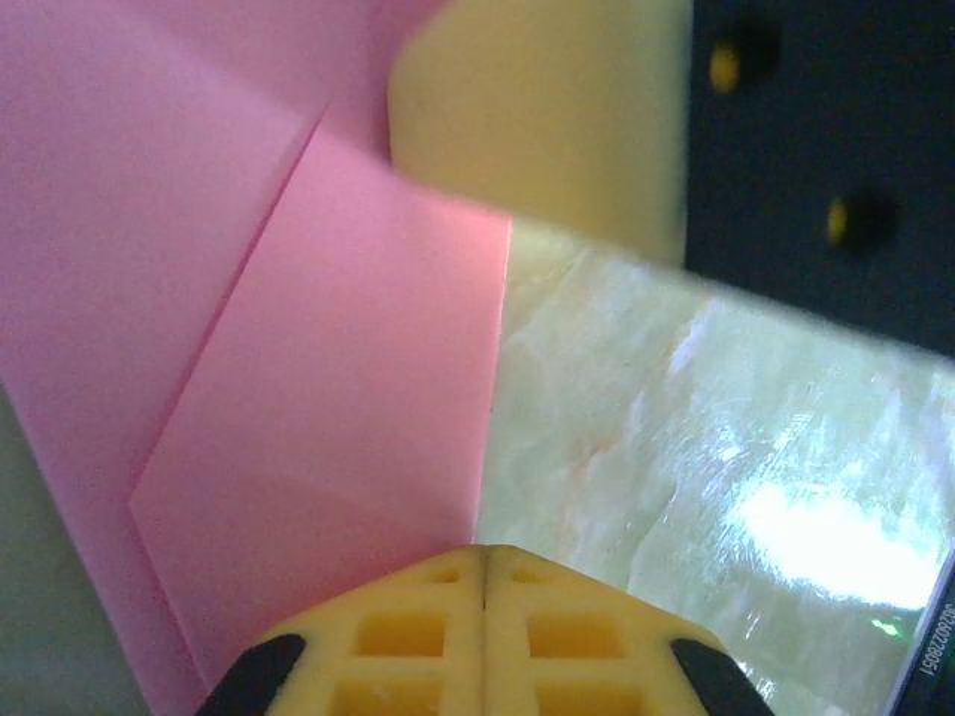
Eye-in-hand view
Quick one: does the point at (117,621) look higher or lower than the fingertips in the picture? lower
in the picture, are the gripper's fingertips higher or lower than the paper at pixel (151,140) lower
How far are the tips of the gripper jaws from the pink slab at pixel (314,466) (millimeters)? around 33 mm
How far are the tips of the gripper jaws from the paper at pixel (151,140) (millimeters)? around 72 mm
